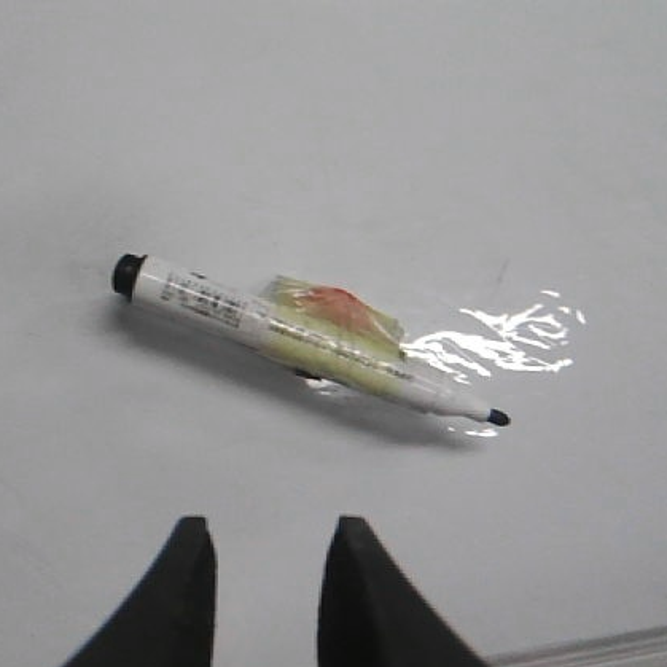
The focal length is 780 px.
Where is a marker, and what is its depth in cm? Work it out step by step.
Position in the image: (311, 327)
Edge pixels: (302, 375), (329, 287)
Size in pixels = √((329 − 302)² + (375 − 287)²) = 92 px
Physical size ≈ 3.0 cm
Depth = focal length × physical size ÷ size in pixels = 780 × 3.0 ÷ 92 = 25.4 cm
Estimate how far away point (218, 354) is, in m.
0.264
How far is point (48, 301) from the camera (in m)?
0.260
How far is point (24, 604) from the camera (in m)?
0.263
